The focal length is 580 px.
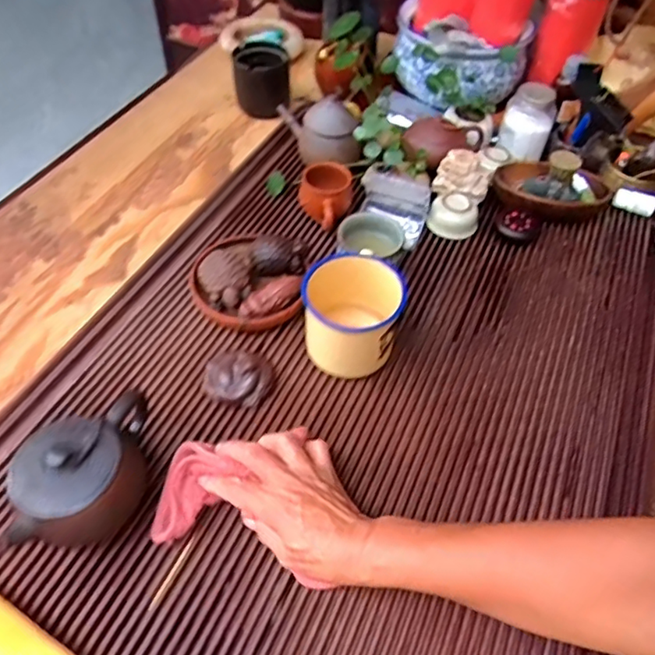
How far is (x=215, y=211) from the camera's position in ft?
2.446

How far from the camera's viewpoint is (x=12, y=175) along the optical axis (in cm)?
194.1

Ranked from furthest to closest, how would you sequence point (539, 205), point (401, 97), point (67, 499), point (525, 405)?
1. point (401, 97)
2. point (539, 205)
3. point (525, 405)
4. point (67, 499)

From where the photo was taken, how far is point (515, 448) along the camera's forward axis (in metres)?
0.555

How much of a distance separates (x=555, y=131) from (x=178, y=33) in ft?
5.236

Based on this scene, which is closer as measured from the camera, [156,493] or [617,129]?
[156,493]

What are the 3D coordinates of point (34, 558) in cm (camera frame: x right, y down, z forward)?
(-22.3, 17.7, 46.4)

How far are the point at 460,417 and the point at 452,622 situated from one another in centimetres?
18.5

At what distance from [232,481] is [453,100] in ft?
2.092

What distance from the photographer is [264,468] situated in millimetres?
472

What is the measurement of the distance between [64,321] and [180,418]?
0.220 meters

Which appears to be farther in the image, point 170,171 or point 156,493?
point 170,171

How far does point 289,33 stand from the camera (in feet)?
3.638

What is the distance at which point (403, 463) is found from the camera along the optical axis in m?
0.541

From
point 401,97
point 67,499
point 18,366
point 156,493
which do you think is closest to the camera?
point 67,499

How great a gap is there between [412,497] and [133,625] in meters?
0.241

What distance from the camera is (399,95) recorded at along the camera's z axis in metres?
0.953

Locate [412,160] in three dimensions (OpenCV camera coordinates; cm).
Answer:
(11.4, -22.3, 76.9)

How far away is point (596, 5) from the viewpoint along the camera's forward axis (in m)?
0.834

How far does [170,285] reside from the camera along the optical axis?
63.8cm

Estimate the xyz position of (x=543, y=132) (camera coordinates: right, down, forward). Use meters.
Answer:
(0.309, -0.279, 0.814)

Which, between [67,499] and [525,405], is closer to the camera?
[67,499]

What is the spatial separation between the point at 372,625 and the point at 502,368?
28.2 cm
